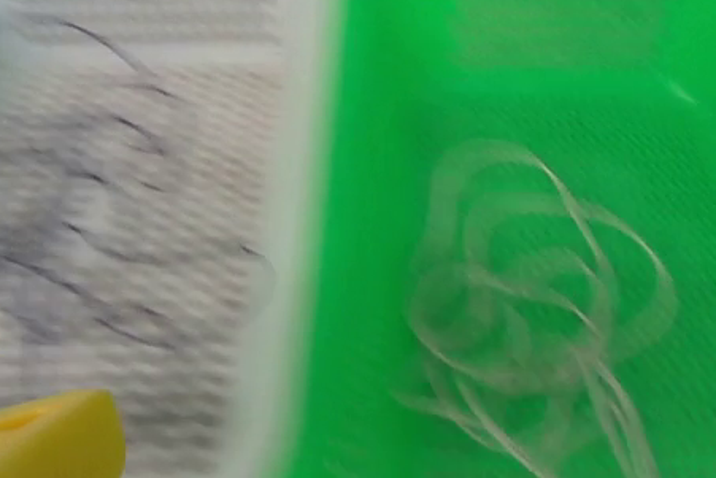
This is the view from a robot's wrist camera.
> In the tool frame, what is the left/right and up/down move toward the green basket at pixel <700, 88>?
Right 179 mm; down 42 mm
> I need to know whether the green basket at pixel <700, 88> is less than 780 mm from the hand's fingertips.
Yep
